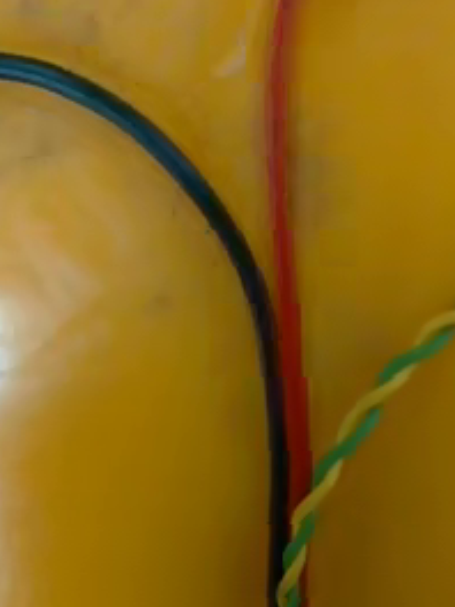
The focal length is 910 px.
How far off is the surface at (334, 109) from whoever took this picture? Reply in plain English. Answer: 82 mm or so.
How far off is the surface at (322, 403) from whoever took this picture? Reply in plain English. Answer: 89 mm or so.
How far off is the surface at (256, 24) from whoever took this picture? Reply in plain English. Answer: 81 mm or so.
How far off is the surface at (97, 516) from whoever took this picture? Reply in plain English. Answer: 94 mm or so.
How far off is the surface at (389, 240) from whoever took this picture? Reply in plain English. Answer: 85 mm or so.
